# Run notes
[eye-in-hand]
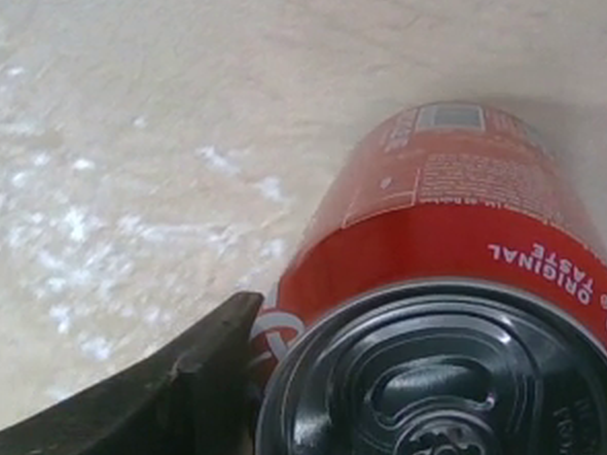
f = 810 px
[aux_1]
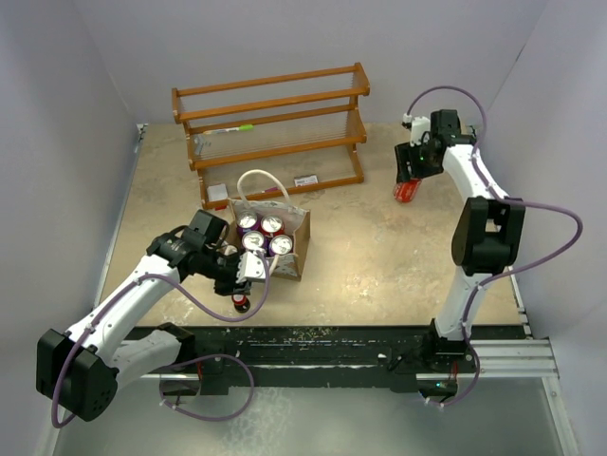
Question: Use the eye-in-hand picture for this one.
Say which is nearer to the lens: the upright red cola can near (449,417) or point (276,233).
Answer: Looking at the upright red cola can near (449,417) and point (276,233), what sits nearer the lens is the upright red cola can near (449,417).

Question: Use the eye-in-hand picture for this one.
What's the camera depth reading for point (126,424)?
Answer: The z-distance from the camera to point (126,424) is 0.091 meters.

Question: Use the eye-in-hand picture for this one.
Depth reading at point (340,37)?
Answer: The estimated depth of point (340,37) from the camera is 0.217 meters.

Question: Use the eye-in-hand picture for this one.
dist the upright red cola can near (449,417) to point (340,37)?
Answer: A straight line from the upright red cola can near (449,417) to point (340,37) would be 0.133 meters long.

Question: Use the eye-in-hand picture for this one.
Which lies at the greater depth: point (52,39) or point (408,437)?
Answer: Between point (52,39) and point (408,437), the one lying at greater depth is point (52,39).

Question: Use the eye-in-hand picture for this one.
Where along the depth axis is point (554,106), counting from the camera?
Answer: Seen from the camera, point (554,106) lies at a depth of 0.211 meters.

